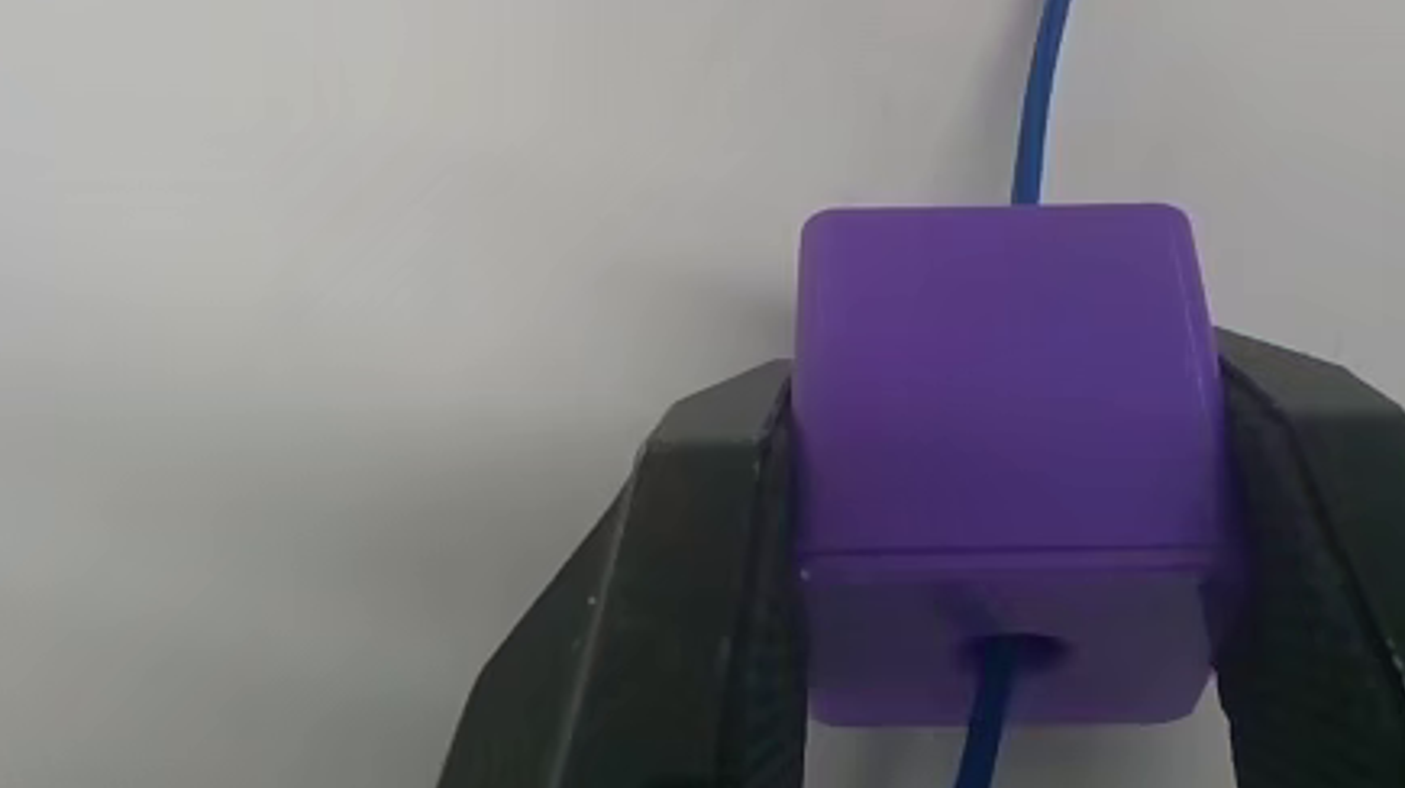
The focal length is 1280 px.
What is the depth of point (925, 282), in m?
0.088
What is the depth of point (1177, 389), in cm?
8.2
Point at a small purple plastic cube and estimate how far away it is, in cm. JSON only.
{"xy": [1002, 466], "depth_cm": 8.0}
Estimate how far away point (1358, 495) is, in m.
0.069
